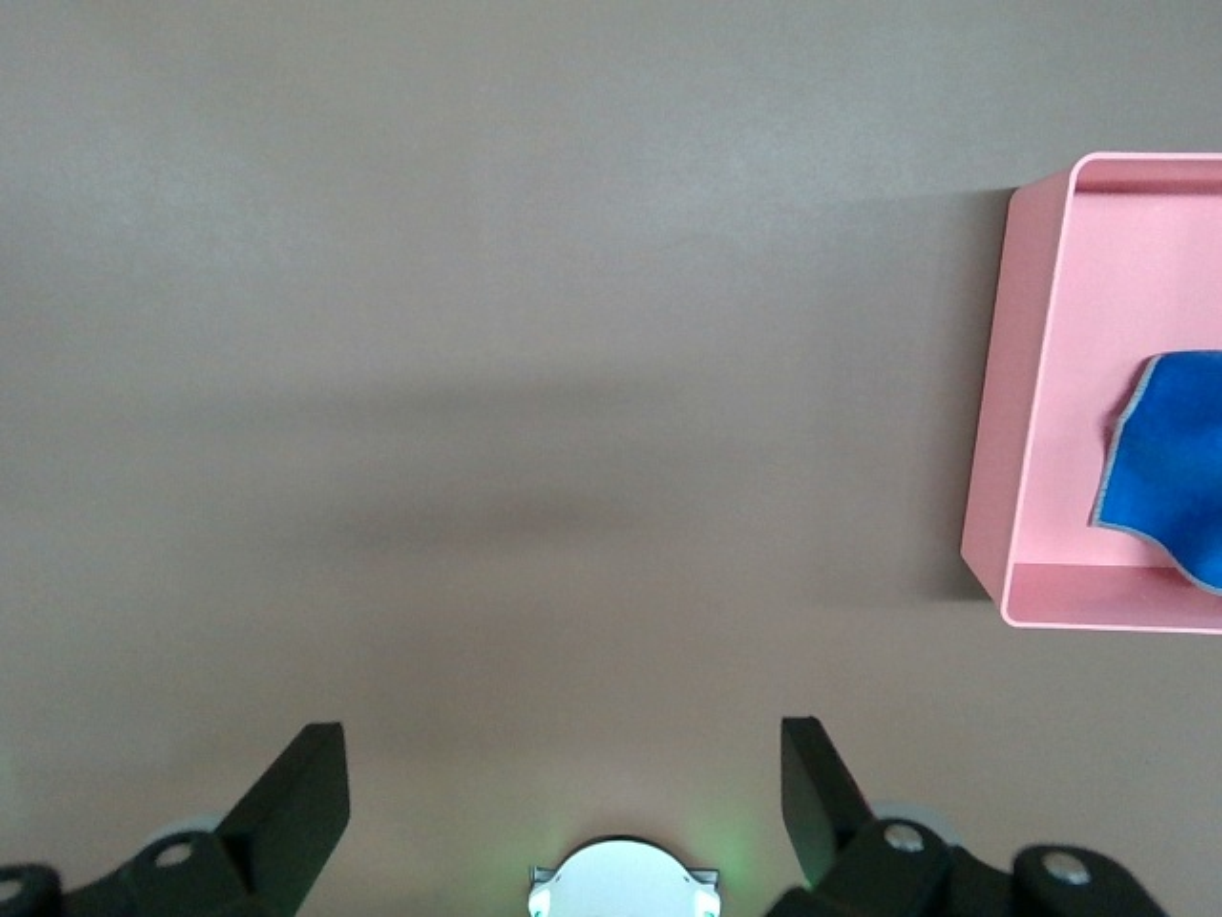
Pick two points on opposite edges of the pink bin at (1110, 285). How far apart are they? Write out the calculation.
True size ≈ 32.6 cm
Edges: (1092, 155), (1092, 627)
Apparent size = 627 − 155 = 472 px
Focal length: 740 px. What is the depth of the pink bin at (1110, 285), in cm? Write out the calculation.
Distance from the camera = focal length × true size ÷ apparent size = 740 × 32.6 ÷ 472 = 51.1 cm
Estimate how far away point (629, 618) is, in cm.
65.9
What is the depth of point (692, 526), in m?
0.633
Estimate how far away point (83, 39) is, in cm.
56.1
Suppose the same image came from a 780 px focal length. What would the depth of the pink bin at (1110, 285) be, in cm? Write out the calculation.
Distance from the camera = focal length × true size ÷ apparent size = 780 × 32.6 ÷ 472 = 53.9 cm
